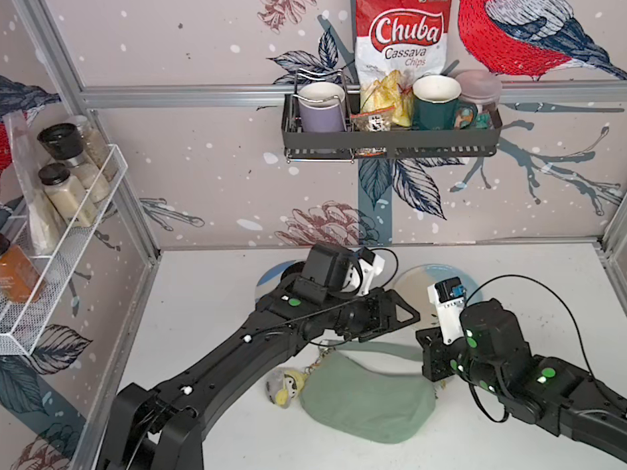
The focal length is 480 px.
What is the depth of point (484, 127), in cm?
90.3
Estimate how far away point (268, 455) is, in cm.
89.1
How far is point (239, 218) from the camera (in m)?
1.224
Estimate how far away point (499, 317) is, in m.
0.591
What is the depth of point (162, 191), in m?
1.151
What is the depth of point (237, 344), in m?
0.556
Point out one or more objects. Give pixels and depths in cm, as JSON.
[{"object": "green mug", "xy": [438, 101], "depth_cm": 81.2}, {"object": "pink lidded jar", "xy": [482, 89], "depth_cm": 86.0}]
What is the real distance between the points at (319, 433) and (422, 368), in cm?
30.7
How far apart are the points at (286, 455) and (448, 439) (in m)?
0.304
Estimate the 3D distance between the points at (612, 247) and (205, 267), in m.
1.044
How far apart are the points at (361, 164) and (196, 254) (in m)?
0.487
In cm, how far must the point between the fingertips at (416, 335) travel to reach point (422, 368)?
9.0
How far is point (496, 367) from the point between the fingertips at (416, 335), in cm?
22.2
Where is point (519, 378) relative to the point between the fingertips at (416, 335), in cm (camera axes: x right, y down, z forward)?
10.6, 3.4, -19.4
